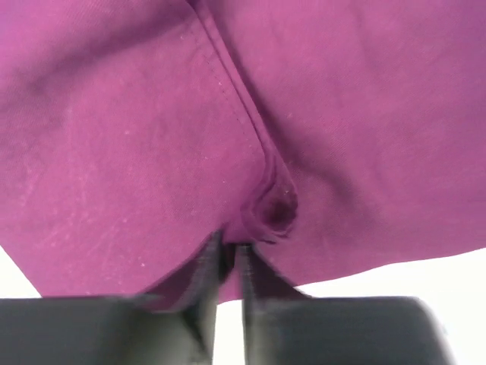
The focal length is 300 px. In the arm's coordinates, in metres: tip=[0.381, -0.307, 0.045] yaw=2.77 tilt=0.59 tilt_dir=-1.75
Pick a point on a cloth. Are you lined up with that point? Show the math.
Cloth: pixel (314, 128)
Where the gripper would land: (235, 225)
Error right in the image ≈ 0.038 m
Error up in the image ≈ 0.051 m
Image right, in the arm's axes = (cos(yaw), sin(yaw)) = (cos(2.77), sin(2.77)) = (-0.932, 0.363)
Image up, in the arm's axes = (-sin(yaw), cos(yaw)) = (-0.363, -0.932)
Move = error right × image right + error up × image up = 0.038 × (-0.932, 0.363) + 0.051 × (-0.363, -0.932) = (-0.054, -0.034) m
Target = tip + move = (0.381, -0.307) + (-0.054, -0.034) = (0.327, -0.341) m
Length of the move = √((-0.054)² + (-0.034)²) = 0.064 m
Lined up (within 0.02 m)? 0.064 ≥ 0.02, so no
